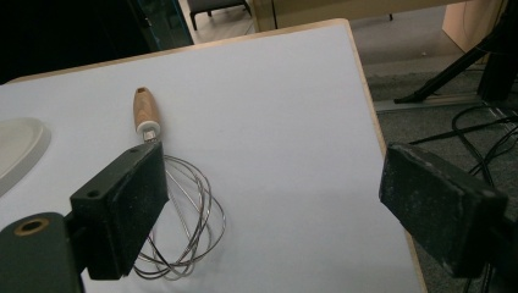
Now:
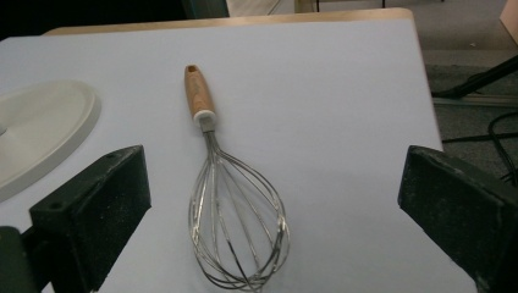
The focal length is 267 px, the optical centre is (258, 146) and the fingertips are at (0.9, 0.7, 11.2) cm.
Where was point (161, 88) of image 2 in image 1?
[113, 112]
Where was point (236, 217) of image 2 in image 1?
[176, 215]
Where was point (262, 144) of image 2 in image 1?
[205, 145]
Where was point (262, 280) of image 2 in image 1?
[184, 265]
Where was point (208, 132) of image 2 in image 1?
[150, 140]
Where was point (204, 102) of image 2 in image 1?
[148, 115]
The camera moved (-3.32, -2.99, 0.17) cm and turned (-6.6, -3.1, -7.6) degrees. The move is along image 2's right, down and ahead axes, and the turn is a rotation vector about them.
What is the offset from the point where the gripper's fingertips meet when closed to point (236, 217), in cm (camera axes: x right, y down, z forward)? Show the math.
Match in image 1: (176, 215)
Lens distortion: small
With the camera's turn undone = (176, 215) rotated by (6.6, 3.1, 7.6) degrees = (187, 172)
Parallax in x = 187 − 236 = -49 px
Pixels from centre = 187 − 258 = -71 px
Depth = (focal length × move right − pixels from centre × move ahead) / parallax = (267 × (-3.32) − (-71) × 0.17) / (-49) = (-886.44 − (-12.07)) / (-49) = -874.37 / (-49) = 17.8 cm
Right of the camera = (x − centre x) × depth / focal length = (236 − 258) × 17.8 / 267 = -1.5 cm
Down from the camera = (y − centre y) × depth / focal length = (217 − 146) × 17.8 / 267 = 4.7 cm
Offset = (right, down, depth) − fingertips = (-1.5, 4.7, 17.8) − (0.9, 0.7, 11.2) = (-2.4, 4.0, 6.6) cm
Between the fingers? no
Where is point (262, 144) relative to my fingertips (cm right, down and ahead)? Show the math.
Match in image 1: (205, 145)
Lens distortion: small
With the camera's turn undone = (205, 145) rotated by (6.6, 3.1, 7.6) degrees = (222, 108)
Parallax in x = 222 − 262 = -40 px
Pixels from centre = 222 − 258 = -36 px
Depth = (focal length × move right − pixels from centre × move ahead) / parallax = (267 × (-3.32) − (-36) × 0.17) / (-40) = (-886.44 − (-6.12)) / (-40) = -880.32 / (-40) = 22.0 cm
Right of the camera = (x − centre x) × depth / focal length = (262 − 258) × 22.0 / 267 = 0.3 cm
Down from the camera = (y − centre y) × depth / focal length = (144 − 146) × 22.0 / 267 = -0.2 cm
Offset = (right, down, depth) − fingertips = (0.3, -0.2, 22.0) − (0.9, 0.7, 11.2) = (-0.6, -0.9, 10.8) cm
Between the fingers? no
